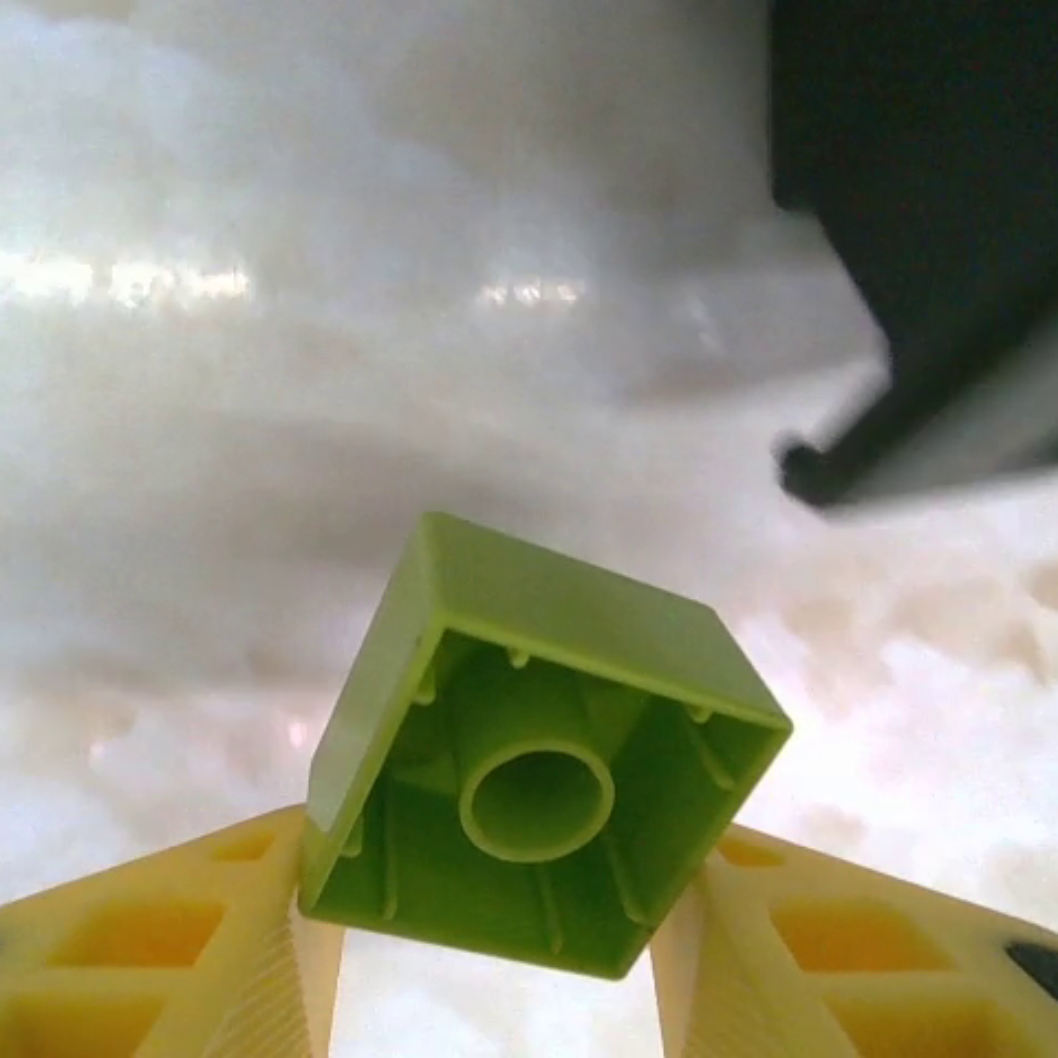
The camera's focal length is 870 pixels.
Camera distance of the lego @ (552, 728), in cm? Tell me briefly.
Seen from the camera, the lego @ (552, 728) lies at a depth of 7.6 centimetres.
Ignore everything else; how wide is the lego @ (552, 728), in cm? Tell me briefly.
A gripper closing on the lego @ (552, 728) needs an opening of about 3.7 centimetres.
